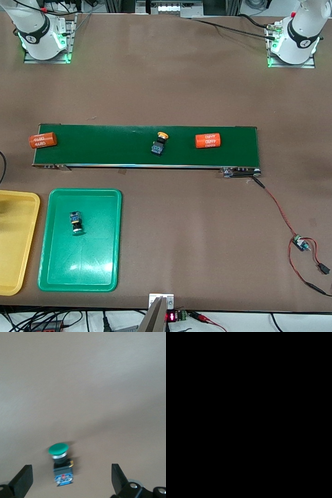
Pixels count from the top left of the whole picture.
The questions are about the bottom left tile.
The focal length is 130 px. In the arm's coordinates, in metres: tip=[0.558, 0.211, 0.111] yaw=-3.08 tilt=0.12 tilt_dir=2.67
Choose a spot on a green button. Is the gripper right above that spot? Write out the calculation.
Green button: pixel (61, 461)
Going straight down, the gripper lands at: (70, 438)
Gap right in the picture ≈ -0.019 m
Gap up in the picture ≈ -0.038 m
Picture right, in the arm's axes = (cos(yaw), sin(yaw)) = (cos(-3.08), sin(-3.08)) = (-0.998, -0.062)
Picture up, in the arm's axes = (-sin(yaw), cos(yaw)) = (0.062, -0.998)
Move = gap right × picture right + gap up × picture up = -0.019 × (-0.998, -0.062) + (-0.038) × (0.062, -0.998) = (0.017, 0.039) m
New position = tip + move = (0.558, 0.211) + (0.017, 0.039) = (0.575, 0.250) m
Distance to move = √(0.017² + 0.039²) = 0.043 m
Lined up (within 0.02 m)? 0.043 ≥ 0.02, so no
